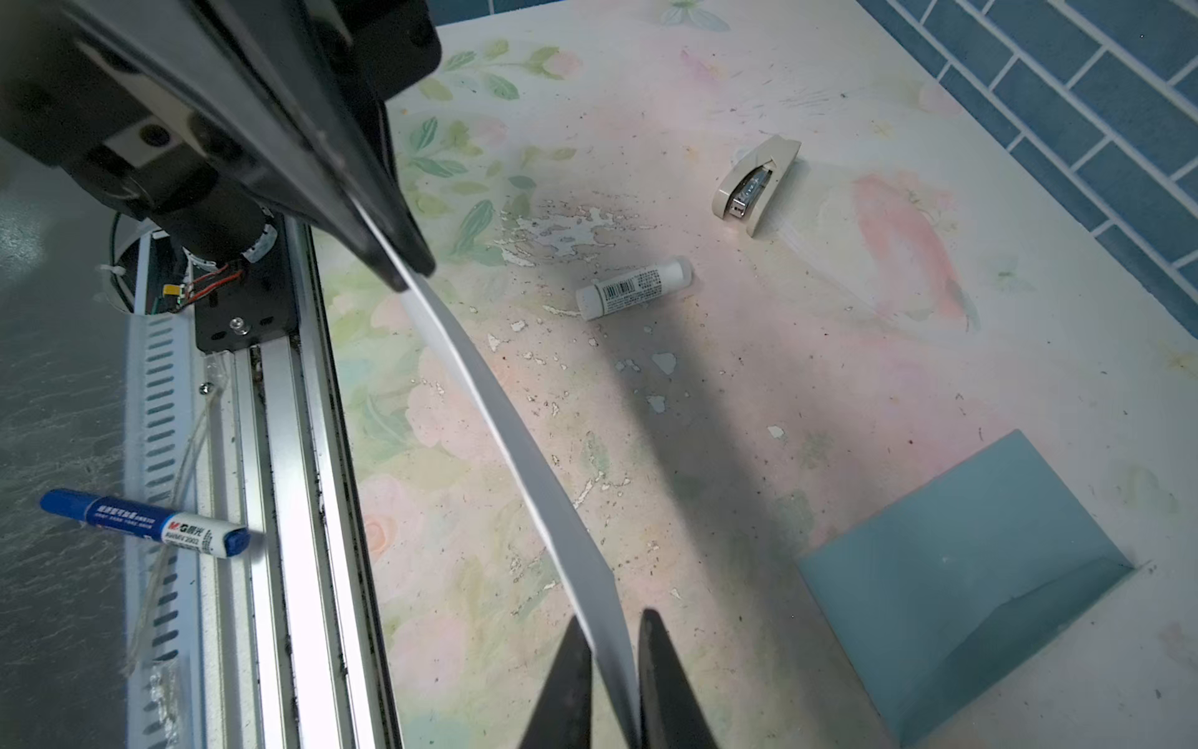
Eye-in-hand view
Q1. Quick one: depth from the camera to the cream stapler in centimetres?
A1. Depth: 39.6 centimetres.

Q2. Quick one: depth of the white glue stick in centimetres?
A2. Depth: 34.9 centimetres.

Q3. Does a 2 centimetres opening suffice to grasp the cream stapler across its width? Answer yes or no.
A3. no

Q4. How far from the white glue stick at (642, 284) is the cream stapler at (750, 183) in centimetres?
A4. ~15.3 centimetres

